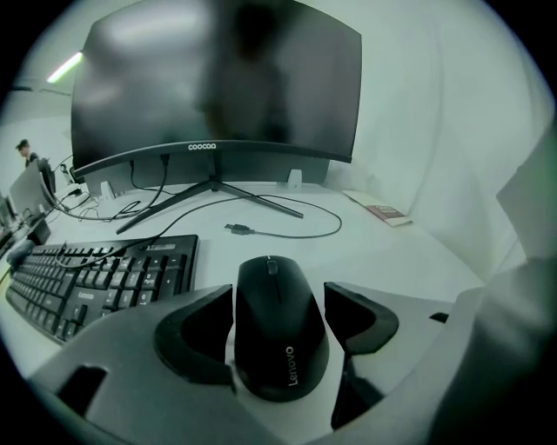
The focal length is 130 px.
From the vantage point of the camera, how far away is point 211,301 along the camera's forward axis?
72 millimetres

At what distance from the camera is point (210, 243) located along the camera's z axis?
0.505 ft

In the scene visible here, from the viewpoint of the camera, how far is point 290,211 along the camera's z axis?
0.773 ft

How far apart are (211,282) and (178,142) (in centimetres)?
20.5

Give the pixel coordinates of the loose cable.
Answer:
[239,230]

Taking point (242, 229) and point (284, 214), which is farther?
point (284, 214)

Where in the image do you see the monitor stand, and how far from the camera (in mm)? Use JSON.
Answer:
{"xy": [211, 178], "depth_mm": 263}

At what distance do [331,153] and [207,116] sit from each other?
23.2 cm

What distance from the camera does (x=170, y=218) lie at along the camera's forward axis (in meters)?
0.18

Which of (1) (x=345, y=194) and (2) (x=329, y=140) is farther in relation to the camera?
(1) (x=345, y=194)

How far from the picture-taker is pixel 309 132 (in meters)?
0.21

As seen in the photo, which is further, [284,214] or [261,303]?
[284,214]

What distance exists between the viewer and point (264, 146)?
20.0 centimetres

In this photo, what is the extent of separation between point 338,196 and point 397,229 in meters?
0.18

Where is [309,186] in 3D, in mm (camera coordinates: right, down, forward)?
(97, -114, 406)

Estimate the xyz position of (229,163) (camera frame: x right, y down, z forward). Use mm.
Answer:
(-123, -144, 297)

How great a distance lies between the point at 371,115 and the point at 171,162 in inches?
27.87

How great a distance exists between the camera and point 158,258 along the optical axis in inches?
3.78

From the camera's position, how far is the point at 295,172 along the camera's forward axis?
35.3cm
